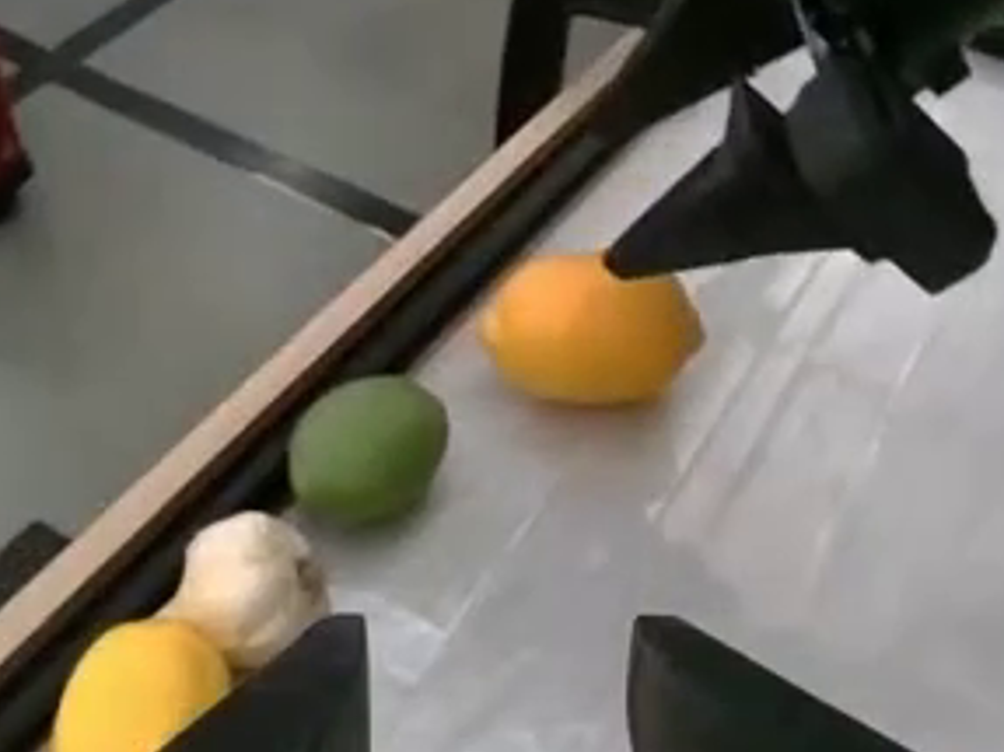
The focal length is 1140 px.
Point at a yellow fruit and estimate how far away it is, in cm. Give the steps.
Pixel: (589, 337)
Opposite edges: (481, 328), (701, 328)
Size in the image = 701 − 481 = 220 px
Actual size ≈ 7.8 cm
Depth = focal length × actual size / size in the image = 1140 × 7.8 / 220 = 40.4 cm
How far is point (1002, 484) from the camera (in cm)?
40.5
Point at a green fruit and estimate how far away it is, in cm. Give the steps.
Pixel: (372, 428)
Opposite edges: (292, 449), (442, 449)
Size in the image = 442 − 292 = 150 px
Actual size ≈ 4.9 cm
Depth = focal length × actual size / size in the image = 1140 × 4.9 / 150 = 37.2 cm
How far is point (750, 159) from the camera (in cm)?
30.3
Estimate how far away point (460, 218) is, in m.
0.468
